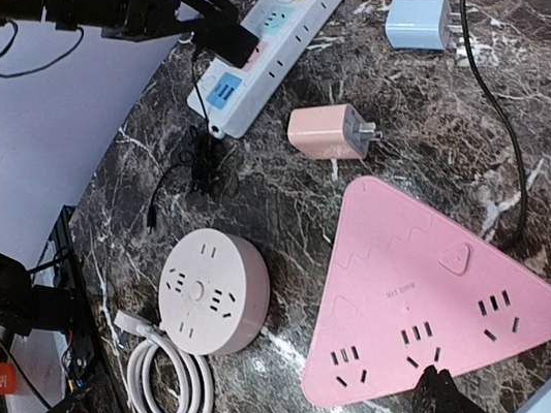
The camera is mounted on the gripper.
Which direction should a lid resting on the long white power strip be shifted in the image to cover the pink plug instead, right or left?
right
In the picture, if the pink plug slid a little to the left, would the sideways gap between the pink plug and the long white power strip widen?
no
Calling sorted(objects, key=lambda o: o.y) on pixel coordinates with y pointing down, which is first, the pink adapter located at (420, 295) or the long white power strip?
the long white power strip
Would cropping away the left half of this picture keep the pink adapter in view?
yes
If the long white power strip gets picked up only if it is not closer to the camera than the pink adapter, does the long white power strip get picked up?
yes
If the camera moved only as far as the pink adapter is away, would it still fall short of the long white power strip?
yes
